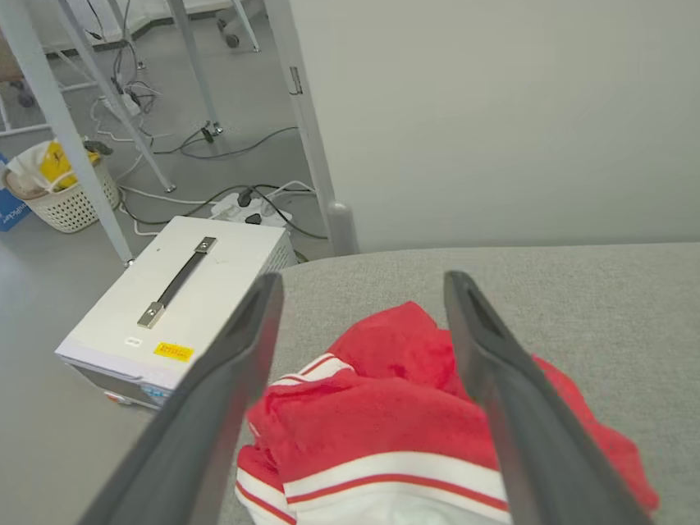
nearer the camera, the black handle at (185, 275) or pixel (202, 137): The black handle at (185, 275)
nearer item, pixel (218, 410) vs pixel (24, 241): Pixel (218, 410)
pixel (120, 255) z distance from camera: 100.0 centimetres
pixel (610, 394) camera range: 25.3 centimetres
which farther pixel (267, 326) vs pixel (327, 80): Pixel (327, 80)
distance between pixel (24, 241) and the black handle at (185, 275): 88.8 centimetres
